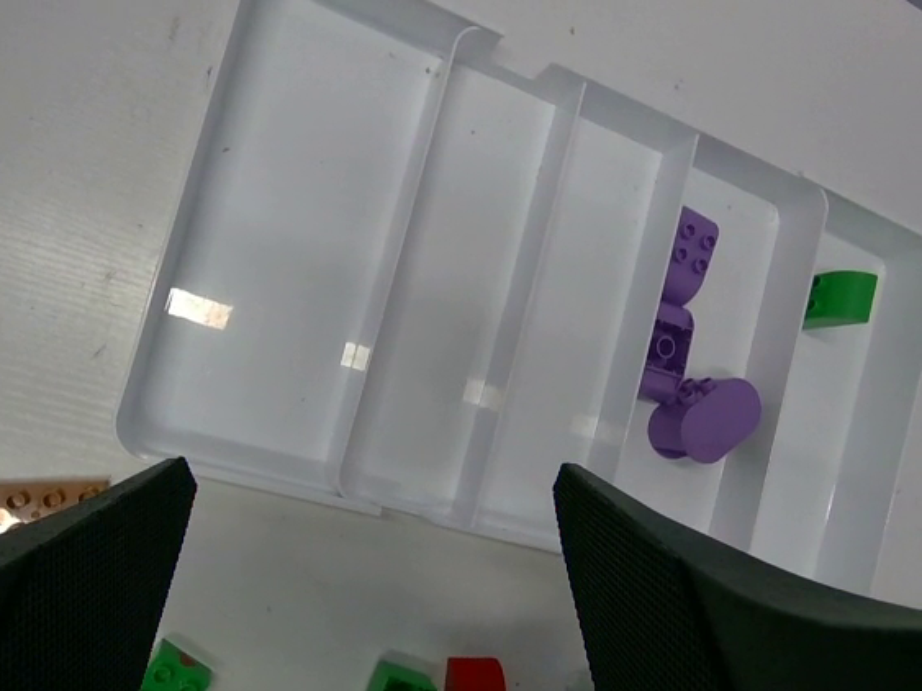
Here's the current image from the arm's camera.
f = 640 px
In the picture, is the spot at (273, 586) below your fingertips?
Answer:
yes
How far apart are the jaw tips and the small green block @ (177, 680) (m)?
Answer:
0.235 m
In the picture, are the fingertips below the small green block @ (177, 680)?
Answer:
no
